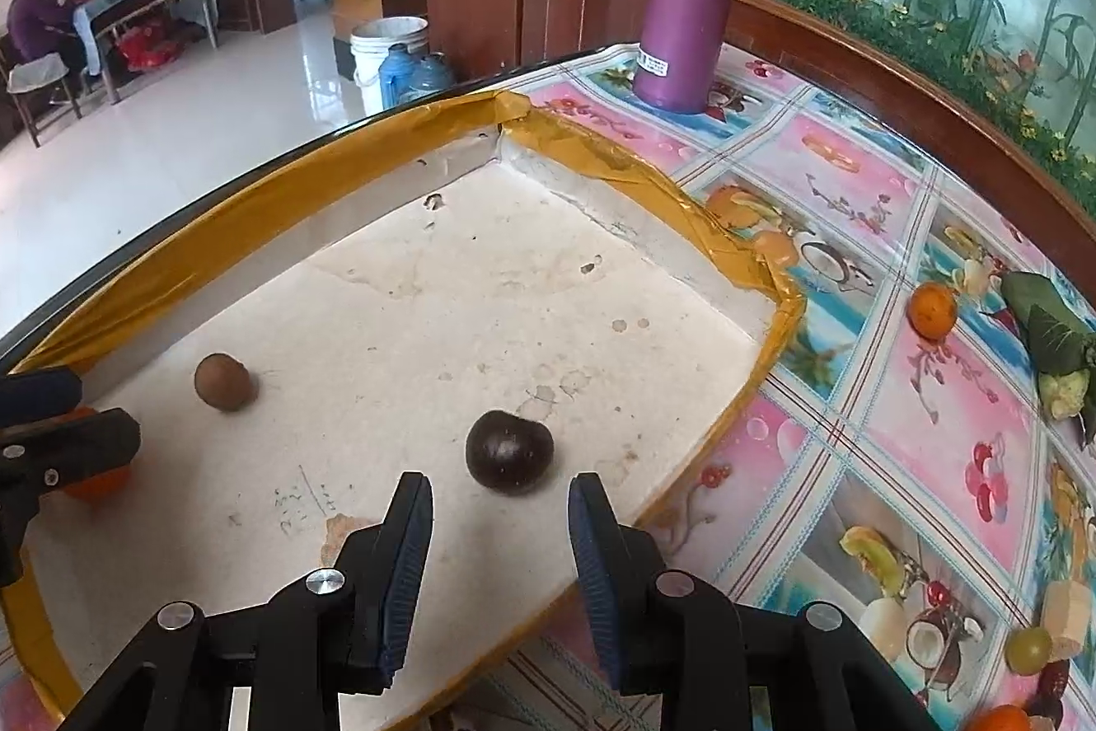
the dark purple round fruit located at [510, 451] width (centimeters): 3
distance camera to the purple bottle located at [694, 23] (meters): 0.28
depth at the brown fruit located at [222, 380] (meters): 0.17
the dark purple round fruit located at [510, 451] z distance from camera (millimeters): 149
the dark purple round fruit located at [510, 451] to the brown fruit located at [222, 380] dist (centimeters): 11
